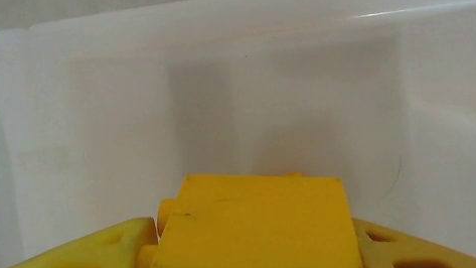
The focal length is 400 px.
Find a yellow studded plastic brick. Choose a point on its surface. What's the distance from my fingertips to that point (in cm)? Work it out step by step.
Where the fingertips would meet: at (247, 242), depth: about 9.3 cm
Yellow studded plastic brick: at (258, 253), depth: about 7.2 cm
Forward = object depth - fingertip depth = 7.2 - 9.3 = -2.1 cm
Right of the fingertips: about 0.2 cm
Down from the fingertips: about -0.6 cm
Distance = sqrt(forward^2 + right^2 + down^2) = sqrt((-2.1)^2 + 0.2^2 + (-0.6)^2) = 2.2 cm
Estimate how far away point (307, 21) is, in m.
0.16
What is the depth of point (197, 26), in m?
0.10
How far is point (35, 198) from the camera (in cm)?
10.3
